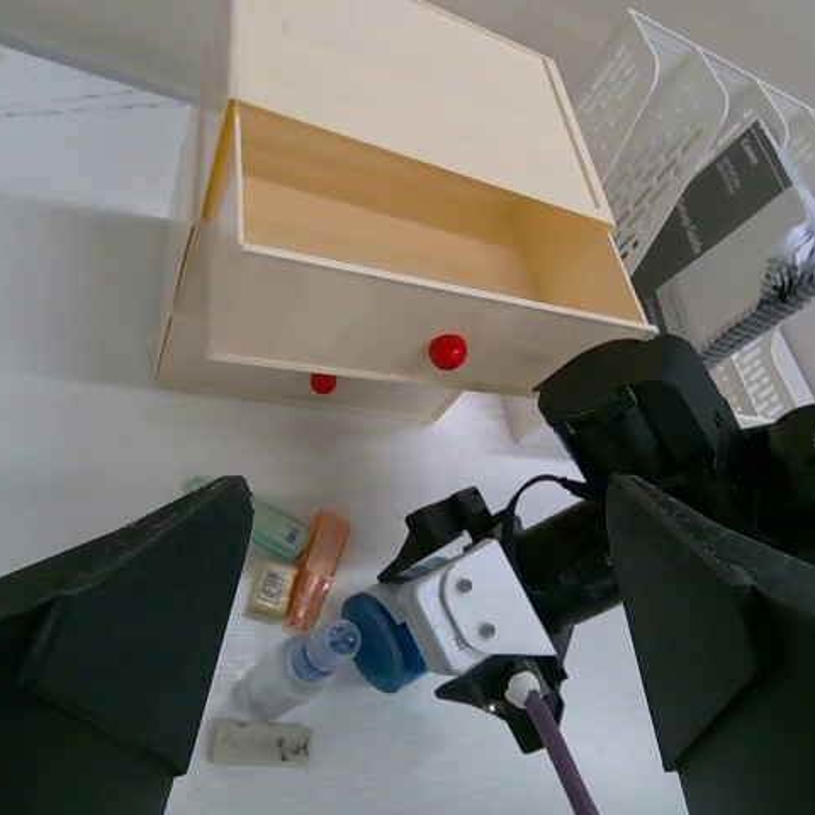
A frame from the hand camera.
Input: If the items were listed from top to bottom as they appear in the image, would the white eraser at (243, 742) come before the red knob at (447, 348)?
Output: no
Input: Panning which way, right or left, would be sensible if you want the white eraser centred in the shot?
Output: left
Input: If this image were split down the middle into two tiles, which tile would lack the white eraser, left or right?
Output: right
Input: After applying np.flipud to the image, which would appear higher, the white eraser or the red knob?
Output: the white eraser
